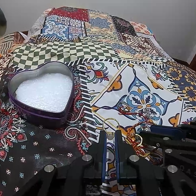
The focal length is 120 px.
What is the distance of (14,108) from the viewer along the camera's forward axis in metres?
0.152

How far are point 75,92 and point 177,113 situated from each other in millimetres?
185

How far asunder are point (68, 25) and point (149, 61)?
1.519 feet

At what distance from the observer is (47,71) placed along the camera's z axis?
18.7cm

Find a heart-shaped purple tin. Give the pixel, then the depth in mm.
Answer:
[38, 114], 132 mm

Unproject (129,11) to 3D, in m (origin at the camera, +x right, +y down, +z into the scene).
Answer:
(0.355, -1.075, 1.200)

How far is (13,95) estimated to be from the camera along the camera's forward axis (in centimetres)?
14.0

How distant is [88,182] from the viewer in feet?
0.208

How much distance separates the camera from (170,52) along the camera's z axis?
1719mm

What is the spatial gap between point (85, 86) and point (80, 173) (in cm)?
16.5

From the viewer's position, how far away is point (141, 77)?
0.230 metres

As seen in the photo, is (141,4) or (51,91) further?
(141,4)

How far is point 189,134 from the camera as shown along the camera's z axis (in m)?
0.125

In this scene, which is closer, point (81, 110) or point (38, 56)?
point (81, 110)

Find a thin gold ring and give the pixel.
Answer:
(111, 123)

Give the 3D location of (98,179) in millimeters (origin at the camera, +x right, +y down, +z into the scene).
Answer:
(-1, 49, 63)

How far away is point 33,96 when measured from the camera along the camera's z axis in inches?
5.88

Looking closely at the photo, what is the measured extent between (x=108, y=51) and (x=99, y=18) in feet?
1.700

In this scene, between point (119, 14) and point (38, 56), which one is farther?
point (119, 14)
